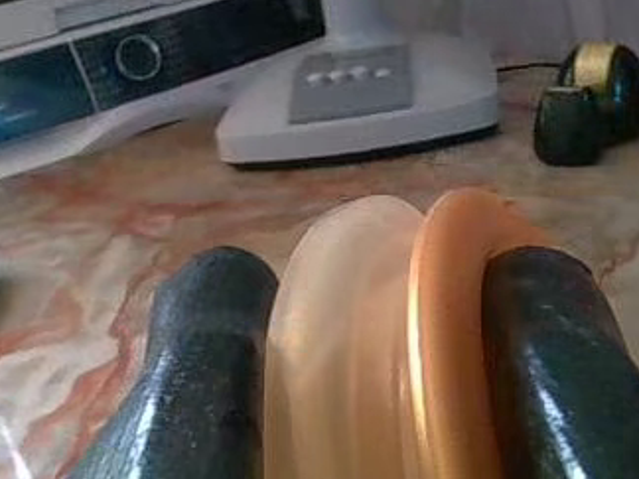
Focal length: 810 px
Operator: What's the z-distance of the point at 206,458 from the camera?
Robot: 6.1 cm
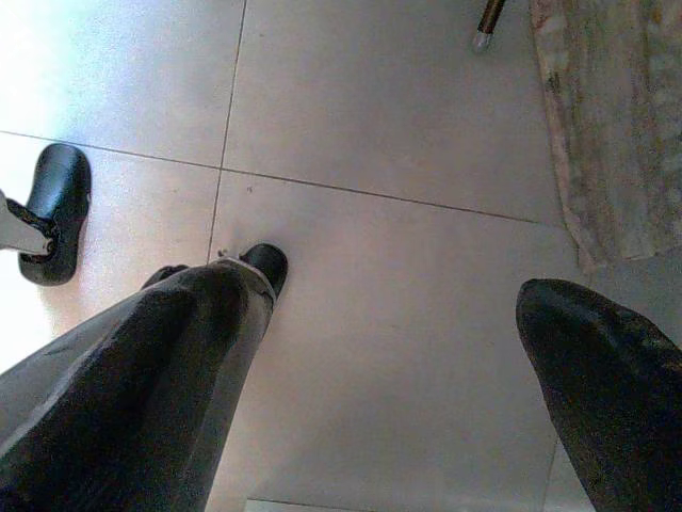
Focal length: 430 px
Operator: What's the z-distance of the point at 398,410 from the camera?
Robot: 63.5 cm
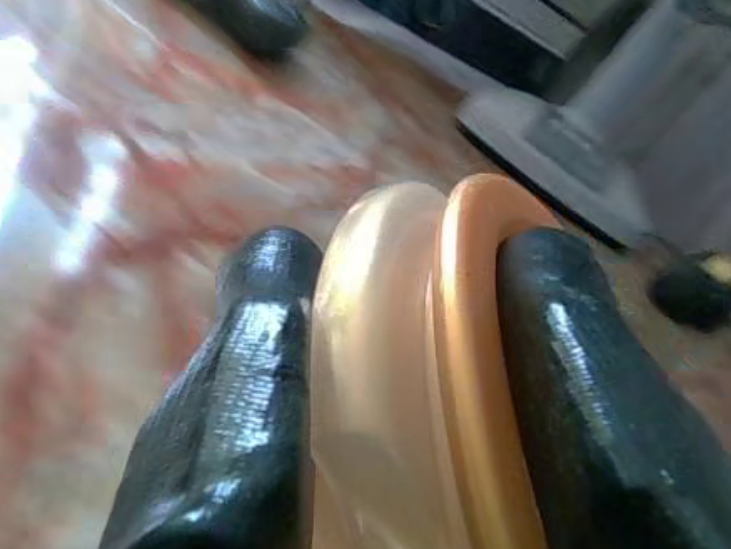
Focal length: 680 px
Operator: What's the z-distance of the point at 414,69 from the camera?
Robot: 67.8 cm
